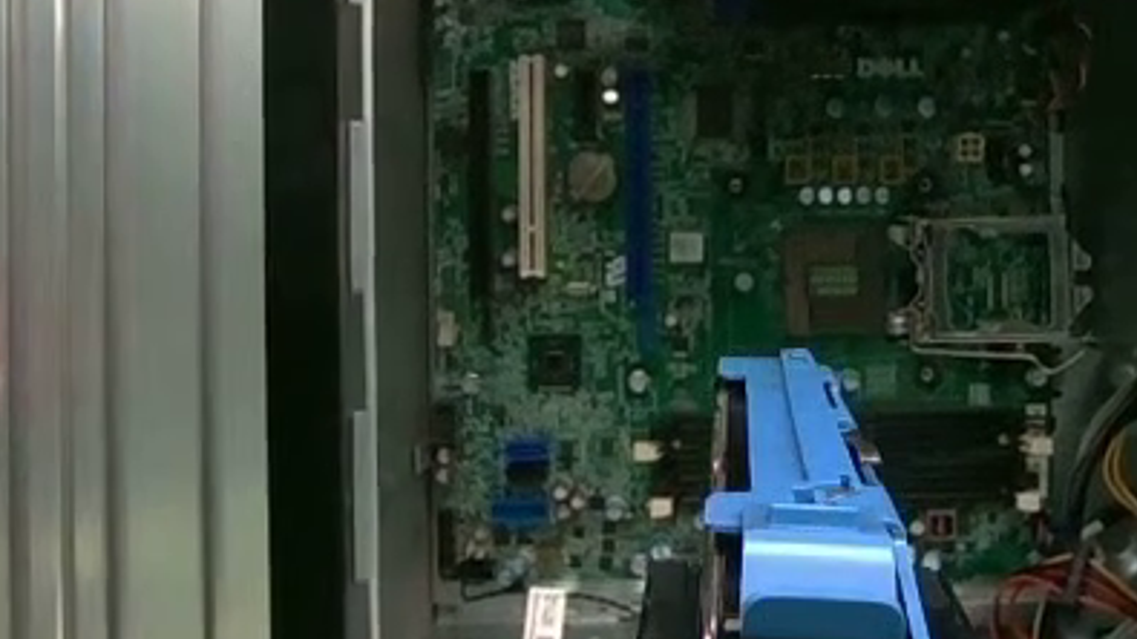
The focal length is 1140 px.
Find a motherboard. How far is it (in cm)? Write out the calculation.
Pixel: (686, 177)
Edge pixels: (434, 277), (1073, 270)
Size in the image = √((1073 - 434)² + (277 - 270)²) = 639 px
Actual size ≈ 24.5 cm
Distance = focal length · actual size / size in the image = 1140 · 24.5 / 639 = 43.7 cm
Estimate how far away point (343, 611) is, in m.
0.293
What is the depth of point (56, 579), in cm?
46.2
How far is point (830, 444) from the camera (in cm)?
18.3
